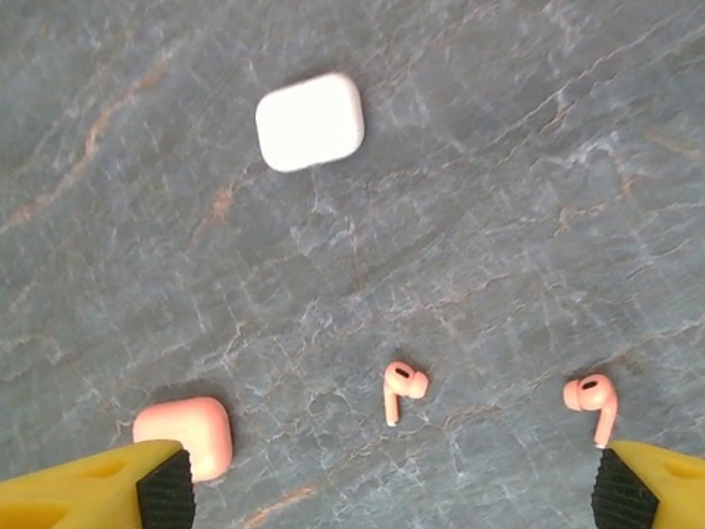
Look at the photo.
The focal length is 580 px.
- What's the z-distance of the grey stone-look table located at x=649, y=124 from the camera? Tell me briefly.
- Looks like 9.9 inches.
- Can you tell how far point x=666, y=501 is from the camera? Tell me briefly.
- Maybe 2.7 inches.
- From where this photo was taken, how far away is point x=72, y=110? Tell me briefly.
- I'd estimate 15.5 inches.
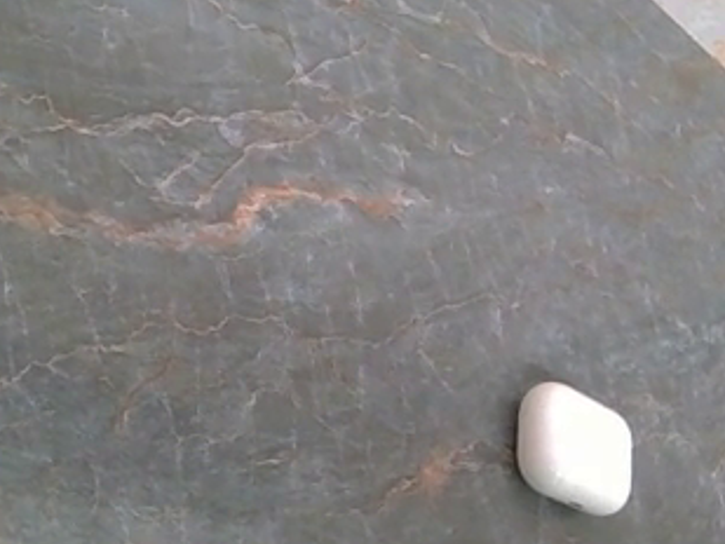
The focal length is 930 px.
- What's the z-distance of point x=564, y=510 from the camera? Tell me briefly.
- Looks like 14.7 inches.
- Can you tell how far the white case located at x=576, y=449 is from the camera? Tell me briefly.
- Maybe 14.0 inches.
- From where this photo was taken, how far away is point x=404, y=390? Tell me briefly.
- I'd estimate 13.0 inches.
